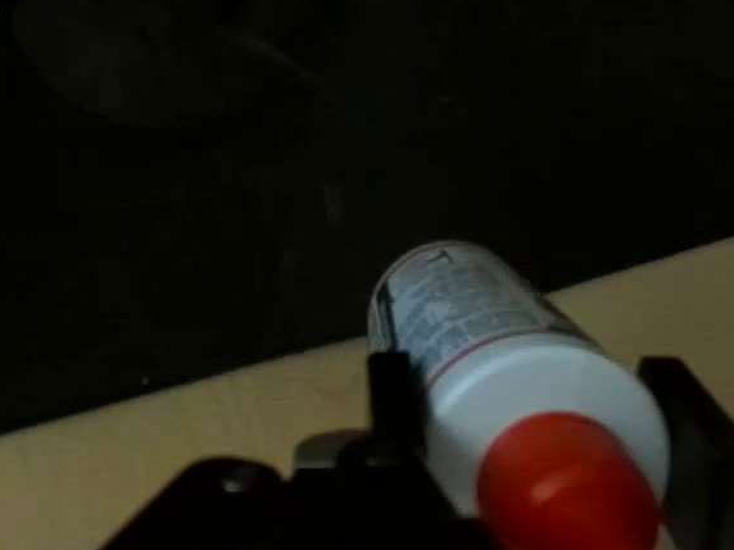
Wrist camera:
> hey which is further back, the spot at (462, 282) or the spot at (247, 349)
Reply in plain English.
For the spot at (462, 282) versus the spot at (247, 349), the deeper object is the spot at (247, 349).
> how far is it the spot at (170, 249) to the spot at (247, 349)
Reply in plain English.
distance from the spot at (170, 249) to the spot at (247, 349) is roughly 5.2 centimeters
> Is the distance from the camera to the bottle at (463, 308) greater than the distance to the spot at (443, 448)?
yes
> I wonder if the spot at (606, 521) is further away from the camera than the spot at (202, 331).
no
> I need the actual distance from the bottle at (463, 308) to the spot at (202, 331), not the on-screen one. Reply in plain English.
The straight-line distance between the bottle at (463, 308) and the spot at (202, 331) is 22.1 centimeters.
